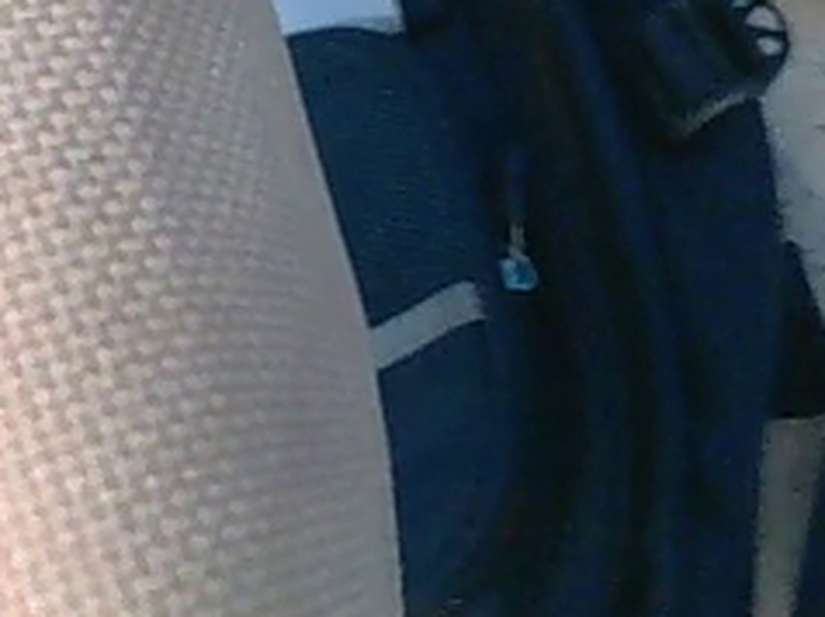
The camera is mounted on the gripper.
The camera is separated from the bag by 32.4 cm.
The photo places the buckle at (712, 46) at a depth of 32.0 cm.
Side to side, the width of the buckle at (712, 46) is about 4.0 cm.
